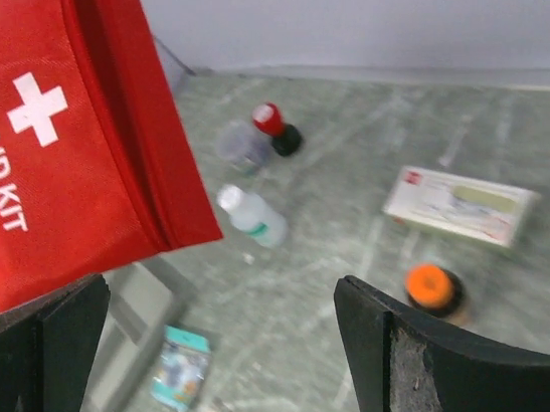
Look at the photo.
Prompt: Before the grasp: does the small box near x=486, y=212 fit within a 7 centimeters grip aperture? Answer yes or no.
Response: yes

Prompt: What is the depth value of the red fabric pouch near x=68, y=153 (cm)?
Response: about 21 centimeters

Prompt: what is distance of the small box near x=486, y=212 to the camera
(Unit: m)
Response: about 0.34 meters

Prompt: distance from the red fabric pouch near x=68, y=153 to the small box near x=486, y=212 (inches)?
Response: about 13 inches

